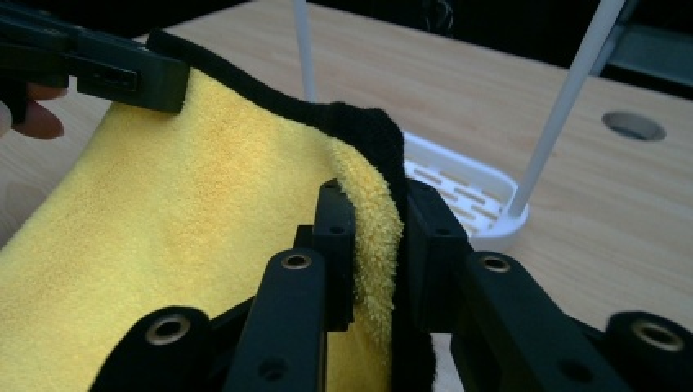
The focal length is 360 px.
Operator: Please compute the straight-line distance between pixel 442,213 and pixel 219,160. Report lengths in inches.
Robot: ~4.2 in
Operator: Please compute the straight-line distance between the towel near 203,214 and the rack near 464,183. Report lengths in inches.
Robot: ~6.7 in
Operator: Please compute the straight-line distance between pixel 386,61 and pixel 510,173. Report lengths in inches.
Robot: ~8.5 in
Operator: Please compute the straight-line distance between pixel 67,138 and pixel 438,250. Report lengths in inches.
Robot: ~14.1 in
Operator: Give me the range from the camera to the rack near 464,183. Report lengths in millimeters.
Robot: ~243 mm
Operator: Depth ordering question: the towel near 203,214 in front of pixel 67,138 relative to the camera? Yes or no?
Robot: yes
